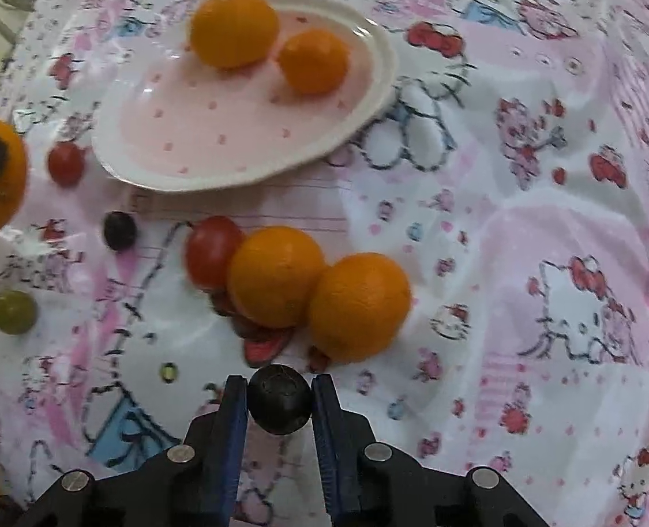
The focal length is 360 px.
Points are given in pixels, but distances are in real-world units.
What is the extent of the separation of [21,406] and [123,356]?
0.289 feet

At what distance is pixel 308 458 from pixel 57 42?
17.53 inches

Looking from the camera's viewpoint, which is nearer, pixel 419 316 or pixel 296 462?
pixel 296 462

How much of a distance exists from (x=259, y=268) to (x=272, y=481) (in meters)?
0.09

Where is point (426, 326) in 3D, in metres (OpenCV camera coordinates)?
(0.044, 0.026, 0.146)

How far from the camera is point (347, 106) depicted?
0.19 meters

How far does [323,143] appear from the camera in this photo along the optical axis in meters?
0.16

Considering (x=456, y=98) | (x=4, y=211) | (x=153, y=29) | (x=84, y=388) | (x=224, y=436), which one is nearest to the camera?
(x=224, y=436)

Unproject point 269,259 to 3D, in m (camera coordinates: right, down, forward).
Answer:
(-0.022, -0.002, 0.140)

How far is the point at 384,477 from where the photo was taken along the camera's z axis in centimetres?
6.5

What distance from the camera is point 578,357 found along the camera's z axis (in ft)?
0.42

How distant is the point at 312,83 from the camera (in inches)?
7.54

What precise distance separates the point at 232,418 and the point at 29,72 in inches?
19.83

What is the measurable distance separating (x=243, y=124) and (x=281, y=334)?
133mm

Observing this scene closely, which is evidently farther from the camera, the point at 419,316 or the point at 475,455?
the point at 419,316

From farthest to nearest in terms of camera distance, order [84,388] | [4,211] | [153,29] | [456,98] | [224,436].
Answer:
[153,29], [456,98], [84,388], [4,211], [224,436]

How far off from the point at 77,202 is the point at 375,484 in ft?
0.81

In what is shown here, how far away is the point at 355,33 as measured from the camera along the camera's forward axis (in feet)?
0.68

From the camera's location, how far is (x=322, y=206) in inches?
6.91

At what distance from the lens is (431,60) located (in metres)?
0.19

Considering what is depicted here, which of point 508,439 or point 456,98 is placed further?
point 456,98

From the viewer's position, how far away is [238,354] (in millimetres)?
155

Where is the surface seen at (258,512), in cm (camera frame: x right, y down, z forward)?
(-2.4, 10.1, 11.8)
